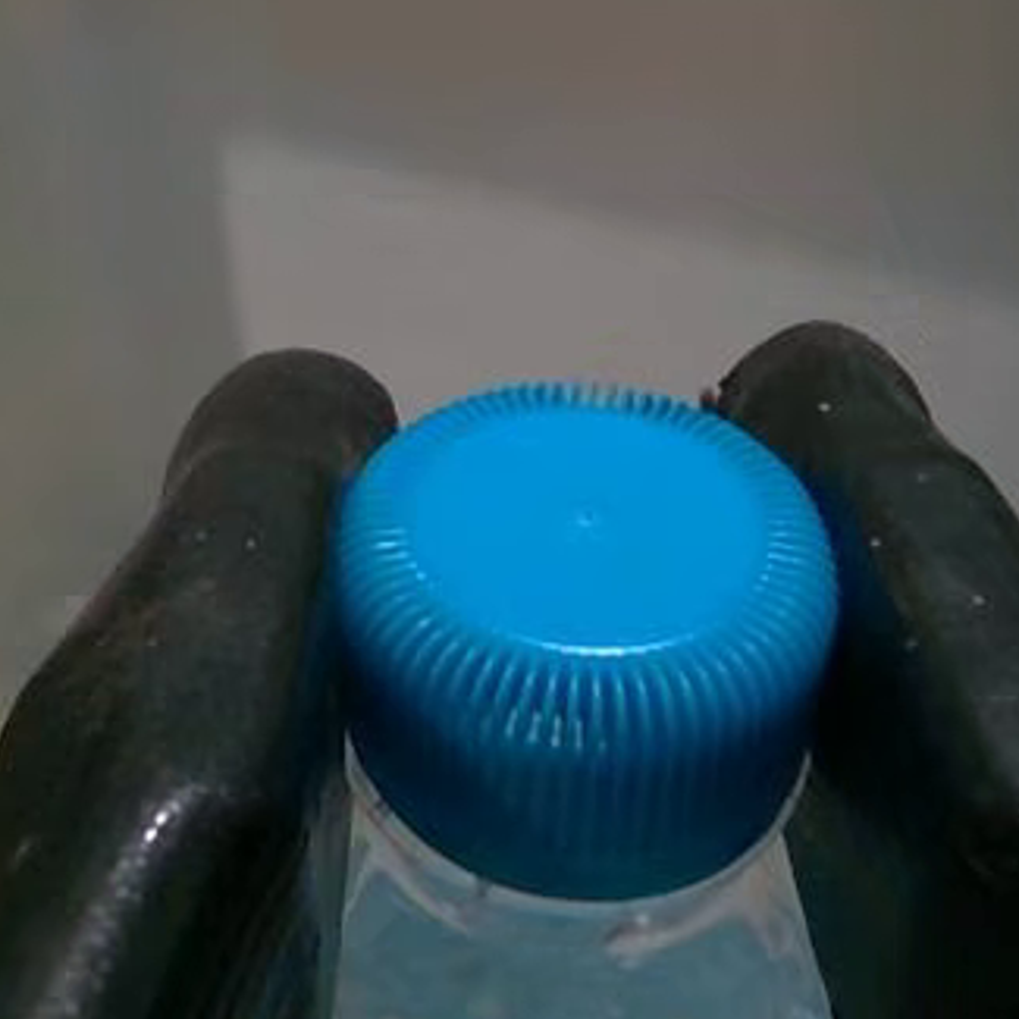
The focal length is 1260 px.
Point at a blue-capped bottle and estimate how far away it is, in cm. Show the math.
Pixel: (587, 581)
Endpoints: (352, 741), (807, 741)
Span in the image = 807 - 352 = 455 px
True span: about 2.5 cm
Depth = focal length * true span / span in the image = 1260 * 2.5 / 455 = 6.9 cm
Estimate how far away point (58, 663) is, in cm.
6.2
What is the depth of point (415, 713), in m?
0.066
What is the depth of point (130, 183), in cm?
27.3
